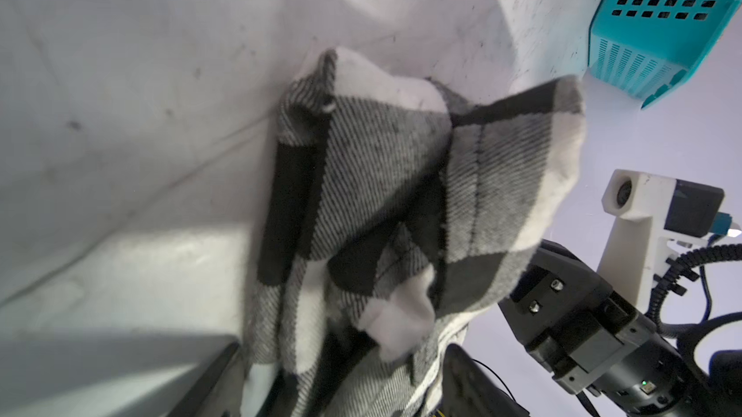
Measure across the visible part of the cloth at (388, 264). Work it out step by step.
Physical size ≈ 7.6 cm
Edges: (262, 244), (514, 285)
Apparent size = √((514 − 262)² + (285 − 244)²) = 255 px
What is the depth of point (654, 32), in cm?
31.6
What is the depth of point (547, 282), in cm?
21.2
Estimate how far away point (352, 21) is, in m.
0.07
